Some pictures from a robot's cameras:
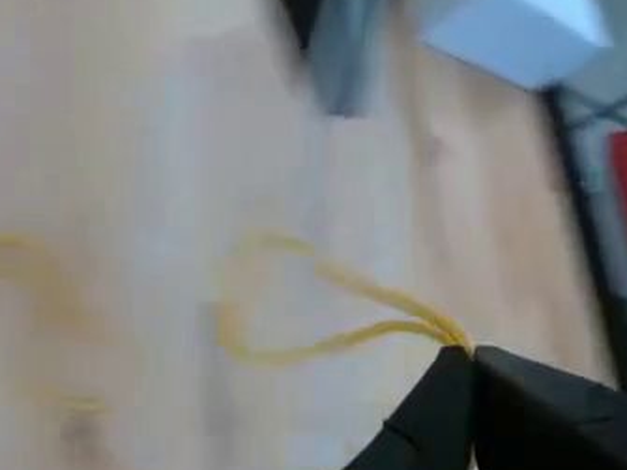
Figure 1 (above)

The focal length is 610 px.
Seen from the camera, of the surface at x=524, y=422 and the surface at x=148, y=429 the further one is the surface at x=148, y=429.
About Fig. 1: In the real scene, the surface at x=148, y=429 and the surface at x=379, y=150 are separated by 0.23 m, point to point.
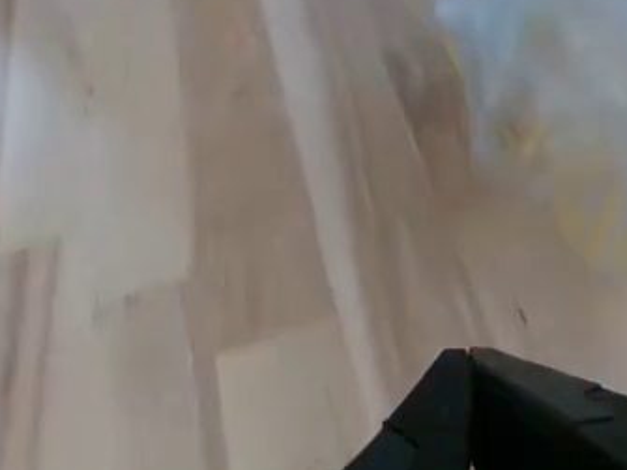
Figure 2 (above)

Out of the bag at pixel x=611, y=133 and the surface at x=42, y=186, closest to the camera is the bag at pixel x=611, y=133.
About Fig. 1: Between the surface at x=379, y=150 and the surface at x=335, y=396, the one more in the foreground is the surface at x=335, y=396.
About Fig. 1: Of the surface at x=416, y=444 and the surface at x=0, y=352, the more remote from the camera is the surface at x=0, y=352.
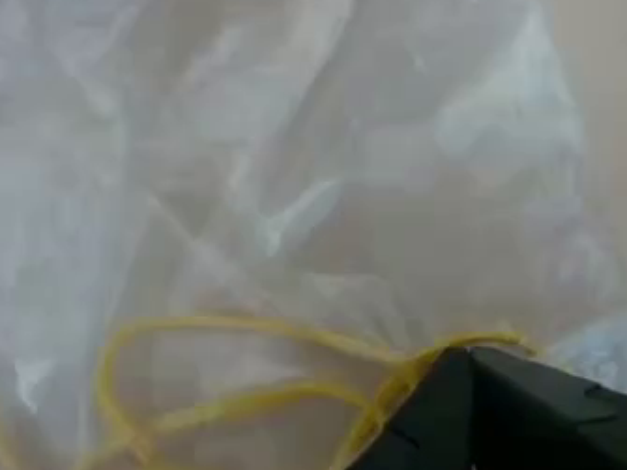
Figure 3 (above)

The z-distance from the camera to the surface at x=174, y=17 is 0.12 m.
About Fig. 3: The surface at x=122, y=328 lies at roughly 0.12 m from the camera.
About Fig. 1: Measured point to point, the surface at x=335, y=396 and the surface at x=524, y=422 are 0.25 m apart.
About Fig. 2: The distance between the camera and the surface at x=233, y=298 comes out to 0.22 m.
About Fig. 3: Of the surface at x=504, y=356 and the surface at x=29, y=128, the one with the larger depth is the surface at x=29, y=128.
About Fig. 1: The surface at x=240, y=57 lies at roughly 0.37 m from the camera.
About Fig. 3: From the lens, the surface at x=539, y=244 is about 0.11 m away.
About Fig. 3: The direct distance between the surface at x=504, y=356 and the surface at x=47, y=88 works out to 0.10 m.
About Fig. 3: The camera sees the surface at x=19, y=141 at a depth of 0.12 m.
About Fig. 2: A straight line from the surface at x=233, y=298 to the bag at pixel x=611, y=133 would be 0.14 m long.
